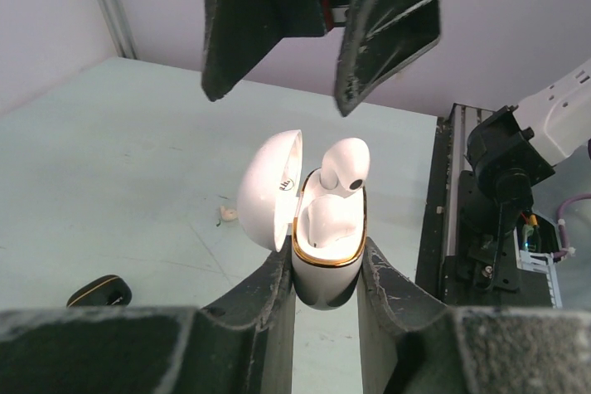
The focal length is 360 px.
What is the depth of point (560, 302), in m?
0.393
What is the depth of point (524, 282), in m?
0.406
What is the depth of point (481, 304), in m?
0.385
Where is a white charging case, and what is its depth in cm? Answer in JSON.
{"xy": [271, 202], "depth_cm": 9.7}
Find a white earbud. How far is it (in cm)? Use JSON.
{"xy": [347, 157], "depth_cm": 11.7}
